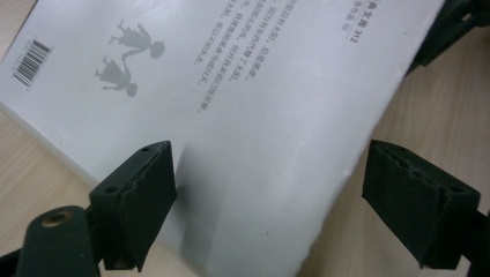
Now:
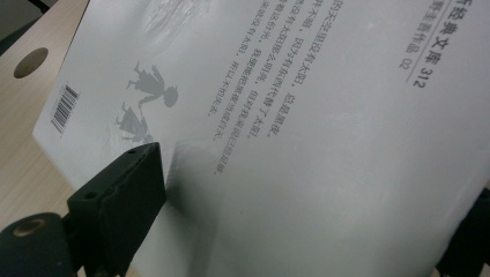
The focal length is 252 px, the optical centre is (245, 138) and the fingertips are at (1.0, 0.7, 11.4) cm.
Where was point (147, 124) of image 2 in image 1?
[131, 74]
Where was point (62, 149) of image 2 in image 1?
[30, 101]
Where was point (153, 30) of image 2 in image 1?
out of view
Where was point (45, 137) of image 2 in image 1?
[6, 91]
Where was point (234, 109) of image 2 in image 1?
[218, 59]
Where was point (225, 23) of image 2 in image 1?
out of view
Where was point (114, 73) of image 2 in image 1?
[94, 30]
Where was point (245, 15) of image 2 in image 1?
out of view
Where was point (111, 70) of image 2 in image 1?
[90, 28]
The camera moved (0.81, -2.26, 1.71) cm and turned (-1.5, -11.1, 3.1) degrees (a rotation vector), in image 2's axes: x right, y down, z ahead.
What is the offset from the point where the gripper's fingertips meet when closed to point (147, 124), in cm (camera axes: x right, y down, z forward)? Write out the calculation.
Same point in image 1: (131, 74)
Lens distortion: small
With the camera's turn undone = (131, 74) rotated by (1.5, 11.1, -3.1) degrees = (182, 76)
Shift in y = 76 - 124 = -48 px
Pixels from centre = 76 - 138 = -62 px
Depth = (focal length * move down - pixels from centre * move ahead) / shift = (252 * (-2.26) - (-62) * 1.71) / (-48) = (-569.52 - (-106.02)) / (-48) = -463.5 / (-48) = 9.7 cm
Right of the camera = (x - centre x) * depth / focal length = (147 - 245) * 9.7 / 252 = -3.8 cm
Down from the camera = (y - centre y) * depth / focal length = (124 - 138) * 9.7 / 252 = -0.5 cm
Offset = (right, down, depth) - fingertips = (-3.8, -0.5, 9.7) - (1.0, 0.7, 11.4) = (-4.8, -1.2, -1.7) cm
Would the fingertips close on that exact spot? maybe
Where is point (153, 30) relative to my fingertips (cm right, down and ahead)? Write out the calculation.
Same point in image 1: out of view, so can't triangulate
Estimated depth: about 10.7 cm
Right of the camera = (x - centre x) * depth / focal length = (153 - 245) * 10.7 / 252 = -3.9 cm
Down from the camera = (y - centre y) * depth / focal length = (30 - 138) * 10.7 / 252 = -4.6 cm
Offset = (right, down, depth) - fingertips = (-3.9, -4.6, 10.7) - (1.0, 0.7, 11.4) = (-4.9, -5.3, -0.7) cm
Would the fingertips close on that exact spot? no
